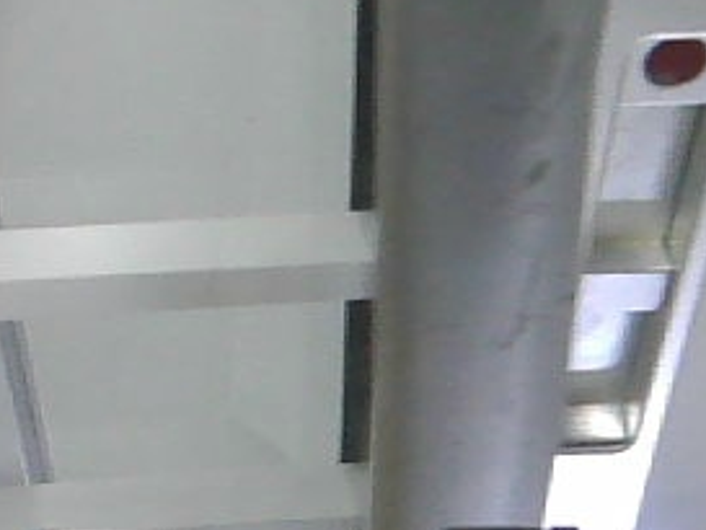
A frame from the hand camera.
Point x=559, y=115 sits 225 mm from the camera.
Seen from the camera, point x=500, y=104 lies at a depth of 227 mm.
In this image, the depth of point x=580, y=153 is roughly 225 mm.
The picture puts point x=536, y=319 at a depth of 226 mm.
Point x=500, y=104 and point x=471, y=120 are 6 mm apart.
The camera depth at point x=314, y=270 is 243 mm.
The segment joining point x=314, y=270 and point x=536, y=319 has a length of 44 mm.
The range from the camera to point x=699, y=236 is 233 mm.
